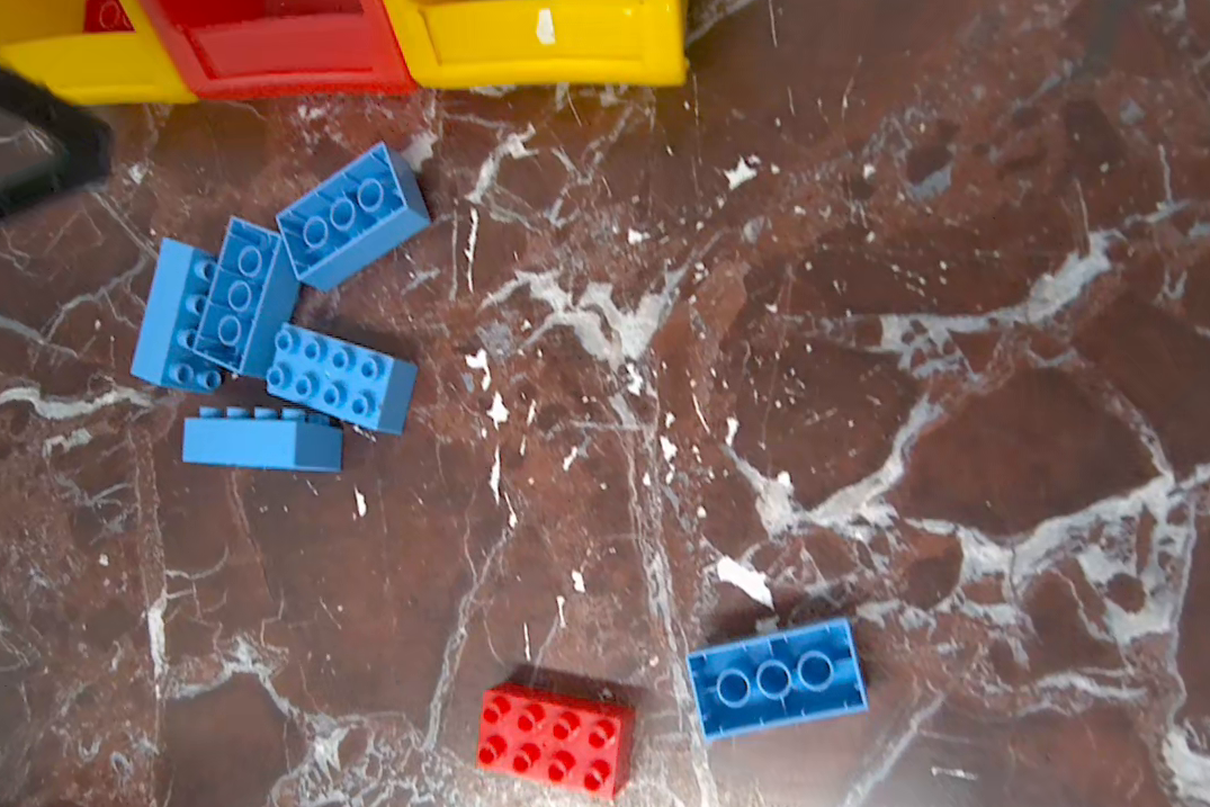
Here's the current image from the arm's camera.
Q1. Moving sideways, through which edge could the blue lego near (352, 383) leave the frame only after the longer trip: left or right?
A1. right

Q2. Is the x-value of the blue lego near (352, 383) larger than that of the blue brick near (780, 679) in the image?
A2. no

